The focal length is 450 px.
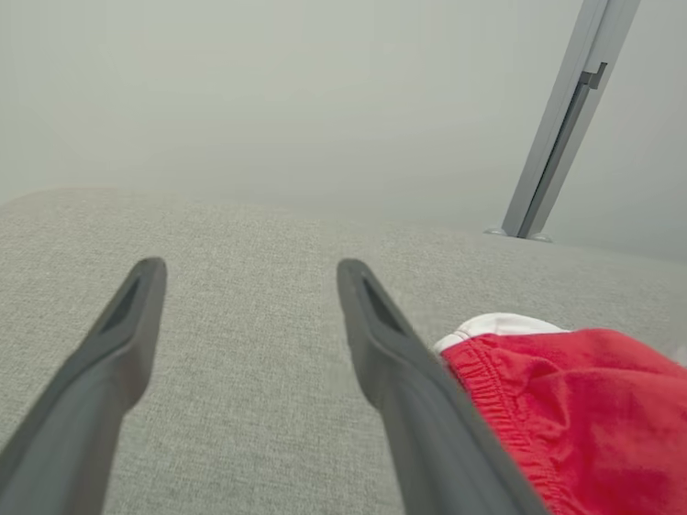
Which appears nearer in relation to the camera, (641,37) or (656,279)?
(656,279)

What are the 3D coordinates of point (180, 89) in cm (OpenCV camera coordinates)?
(-25.1, -26.1, 65.5)

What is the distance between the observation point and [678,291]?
404 millimetres

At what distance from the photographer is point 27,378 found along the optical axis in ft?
0.698

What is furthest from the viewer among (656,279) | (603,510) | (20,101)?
(20,101)

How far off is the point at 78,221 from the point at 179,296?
155mm

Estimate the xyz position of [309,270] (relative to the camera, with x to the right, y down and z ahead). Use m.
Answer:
(-0.026, 0.010, 0.337)

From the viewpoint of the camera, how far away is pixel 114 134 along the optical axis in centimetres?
69.4

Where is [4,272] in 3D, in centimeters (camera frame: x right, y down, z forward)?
(-24.1, 1.2, 28.3)

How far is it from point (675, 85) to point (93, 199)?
2.454 feet

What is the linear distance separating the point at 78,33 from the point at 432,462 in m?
0.780

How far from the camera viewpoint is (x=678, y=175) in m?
0.716

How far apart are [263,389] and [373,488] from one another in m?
0.071

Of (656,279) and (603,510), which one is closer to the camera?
(603,510)

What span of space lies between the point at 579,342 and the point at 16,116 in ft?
2.803

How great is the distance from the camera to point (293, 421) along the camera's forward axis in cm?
22.1

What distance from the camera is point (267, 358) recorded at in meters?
0.253

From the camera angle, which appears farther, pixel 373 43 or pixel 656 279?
pixel 373 43

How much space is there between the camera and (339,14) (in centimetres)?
60.3

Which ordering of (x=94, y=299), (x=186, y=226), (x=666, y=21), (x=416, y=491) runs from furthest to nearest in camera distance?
(x=666, y=21) → (x=186, y=226) → (x=94, y=299) → (x=416, y=491)

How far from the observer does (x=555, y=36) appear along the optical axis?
618mm

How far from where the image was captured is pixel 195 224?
1.248 ft

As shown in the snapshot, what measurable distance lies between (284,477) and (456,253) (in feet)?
0.842
